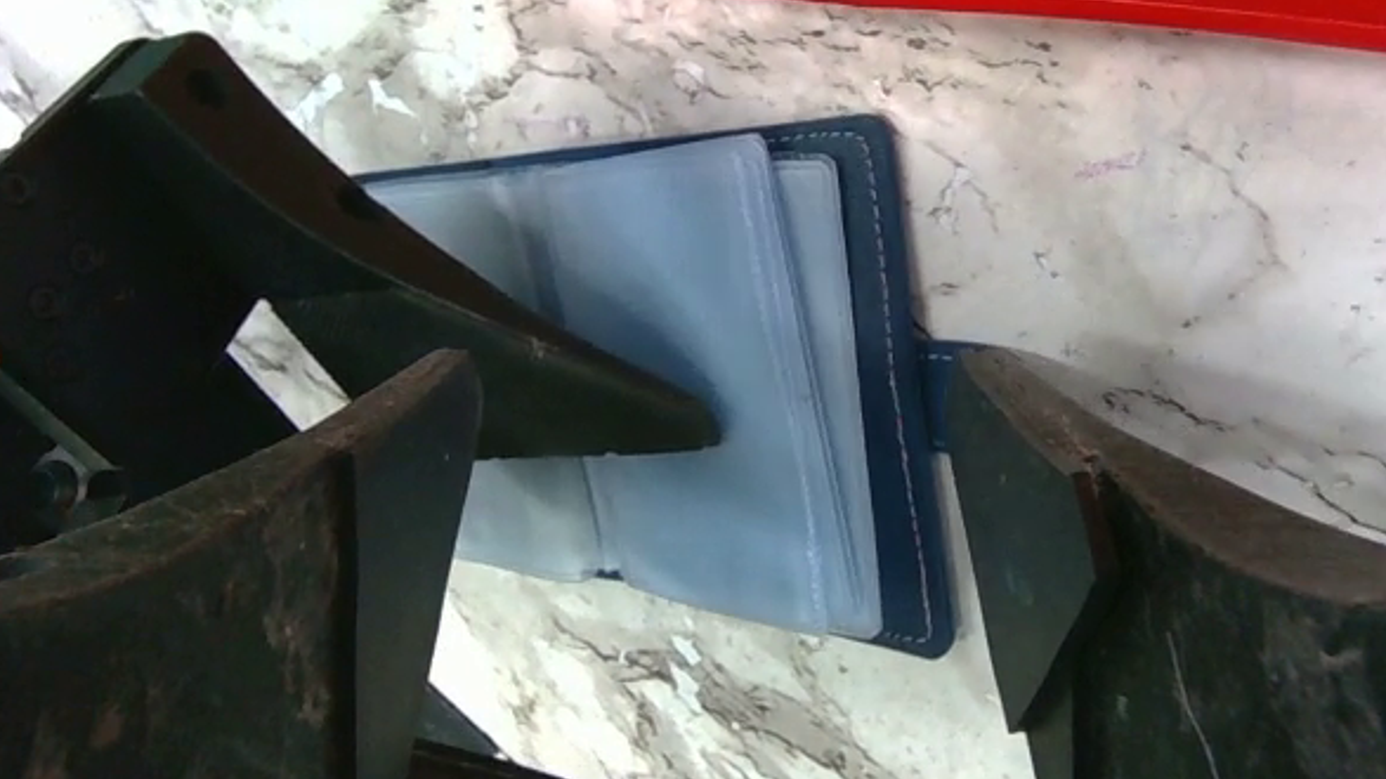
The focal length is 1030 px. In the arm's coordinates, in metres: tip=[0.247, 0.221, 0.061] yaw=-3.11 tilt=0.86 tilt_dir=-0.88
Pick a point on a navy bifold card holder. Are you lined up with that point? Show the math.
Navy bifold card holder: at (707, 249)
Where the gripper would land if lowered straight down: (860, 298)
Offset right in the image ≈ -0.030 m
Offset up in the image ≈ 0.006 m
Image right, in the arm's axes = (cos(yaw), sin(yaw)) = (cos(-3.11), sin(-3.11)) = (-1.000, -0.032)
Image up, in the arm's axes = (-sin(yaw), cos(yaw)) = (0.032, -1.000)
Move = offset right × image right + offset up × image up = -0.030 × (-1.000, -0.032) + 0.006 × (0.032, -1.000) = (0.030, -0.005) m
New position = tip + move = (0.247, 0.221) + (0.030, -0.005) = (0.277, 0.216) m
Length of the move = √(0.030² + (-0.005)²) = 0.030 m
Lined up (within 0.02 m)? 0.030 ≥ 0.02, so no
